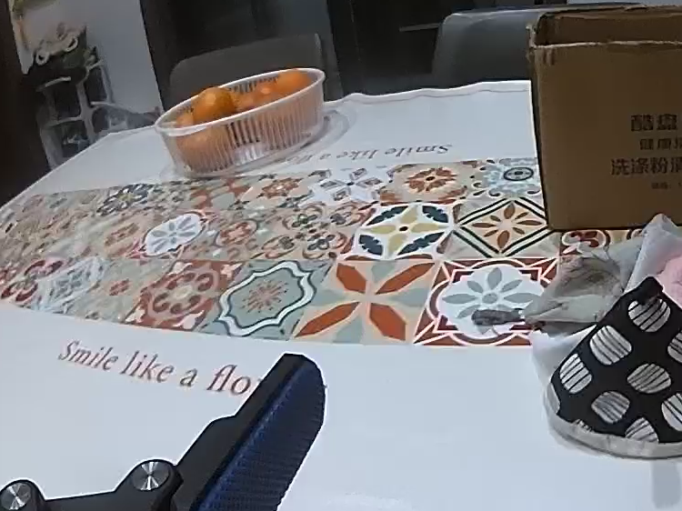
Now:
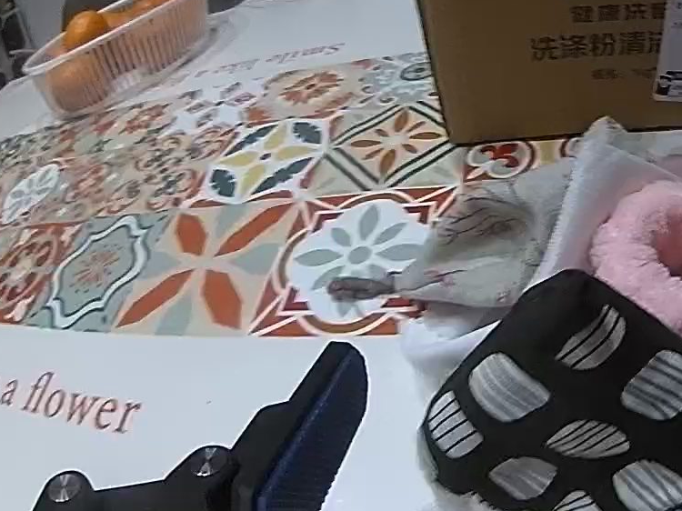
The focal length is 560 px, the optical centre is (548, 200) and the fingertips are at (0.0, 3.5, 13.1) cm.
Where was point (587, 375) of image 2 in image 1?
[651, 336]
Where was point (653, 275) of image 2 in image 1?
out of view
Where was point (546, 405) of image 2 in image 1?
[629, 353]
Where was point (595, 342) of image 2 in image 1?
[656, 317]
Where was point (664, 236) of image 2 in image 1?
out of view
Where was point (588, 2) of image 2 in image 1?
[651, 136]
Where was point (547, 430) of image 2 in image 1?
[628, 370]
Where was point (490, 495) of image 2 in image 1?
[590, 420]
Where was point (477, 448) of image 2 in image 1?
[588, 385]
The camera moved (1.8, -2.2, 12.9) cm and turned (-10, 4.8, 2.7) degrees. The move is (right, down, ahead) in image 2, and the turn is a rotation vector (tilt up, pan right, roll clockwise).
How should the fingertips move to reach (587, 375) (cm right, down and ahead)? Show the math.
Same point in image 1: (651, 336)
Lens distortion: small
Without the rotation = (651, 336) rotated by (10, -4.8, -2.7) degrees = (605, 231)
Shift in y = 231 - 375 = -144 px
Pixels from centre = 231 - 200 = 31 px
Depth = (focal length * move down - pixels from centre * move ahead) / shift = (560 * (-2.2) - 31 * 12.9) / (-144) = (-1232 - 399.9) / (-144) = -1631.9 / (-144) = 11.3 cm
Right of the camera ~ 0.8 cm
Down from the camera ~ 3.7 cm
Offset = (right, down, depth) - fingertips = (0.8, 3.7, 11.3) - (0.0, 3.5, 13.1) = (0.8, 0.2, -1.8) cm
Between the fingers? yes
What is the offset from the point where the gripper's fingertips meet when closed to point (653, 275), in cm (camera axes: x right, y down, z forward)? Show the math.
Same point in image 1: out of view, so can't triangulate
Depth by eye ~ 16.0 cm
Right of the camera = (x - centre x) * depth / focal length = (653 - 548) * 16.0 / 560 = 3.0 cm
Down from the camera = (y - centre y) * depth / focal length = (275 - 200) * 16.0 / 560 = 2.1 cm
Offset = (right, down, depth) - fingertips = (3.0, 2.1, 16.0) - (0.0, 3.5, 13.1) = (3.0, -1.4, 2.9) cm
Between the fingers? no
